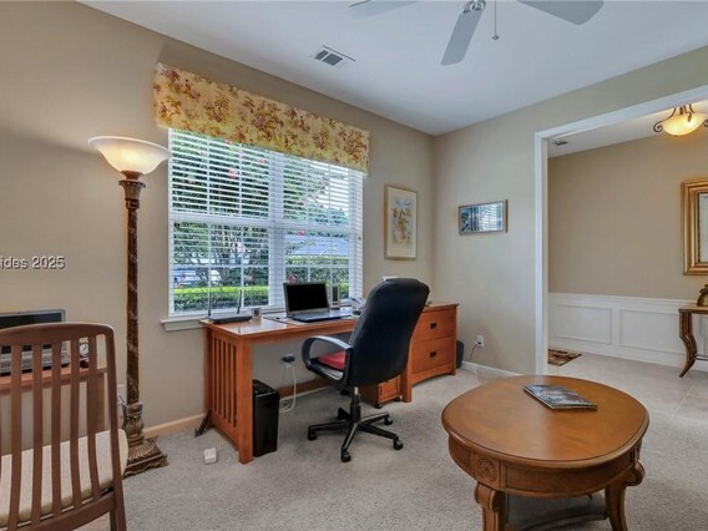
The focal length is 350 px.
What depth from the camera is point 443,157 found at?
13.6ft

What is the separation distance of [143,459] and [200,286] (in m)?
1.11

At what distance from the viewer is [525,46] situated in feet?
7.94

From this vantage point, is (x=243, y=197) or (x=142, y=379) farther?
(x=243, y=197)

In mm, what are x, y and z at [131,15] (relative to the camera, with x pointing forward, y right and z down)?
(2232, -1374, -1548)

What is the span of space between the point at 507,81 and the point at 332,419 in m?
3.08

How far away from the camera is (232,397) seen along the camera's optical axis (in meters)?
2.25

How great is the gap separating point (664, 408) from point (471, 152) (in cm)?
290

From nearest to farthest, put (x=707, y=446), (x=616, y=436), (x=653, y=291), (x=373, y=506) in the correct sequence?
(x=616, y=436), (x=373, y=506), (x=707, y=446), (x=653, y=291)

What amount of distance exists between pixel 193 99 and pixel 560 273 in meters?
4.74

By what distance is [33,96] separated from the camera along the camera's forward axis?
2.02 meters

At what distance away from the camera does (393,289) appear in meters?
1.98

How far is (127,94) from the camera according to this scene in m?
2.29

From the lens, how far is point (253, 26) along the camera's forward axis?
2294mm

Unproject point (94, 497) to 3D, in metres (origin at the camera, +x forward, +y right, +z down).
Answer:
(1.17, -0.84, 0.76)

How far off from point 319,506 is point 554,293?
14.3ft

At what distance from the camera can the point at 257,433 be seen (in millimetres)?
2142

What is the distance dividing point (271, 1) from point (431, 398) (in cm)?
306

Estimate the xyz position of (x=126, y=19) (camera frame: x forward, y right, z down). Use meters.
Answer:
(2.27, -1.43, -1.55)

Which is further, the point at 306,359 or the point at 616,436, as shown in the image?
the point at 306,359

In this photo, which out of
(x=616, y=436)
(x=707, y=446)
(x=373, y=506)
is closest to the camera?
(x=616, y=436)

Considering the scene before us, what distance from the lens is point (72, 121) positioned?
2128 mm

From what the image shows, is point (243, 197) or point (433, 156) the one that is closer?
point (243, 197)
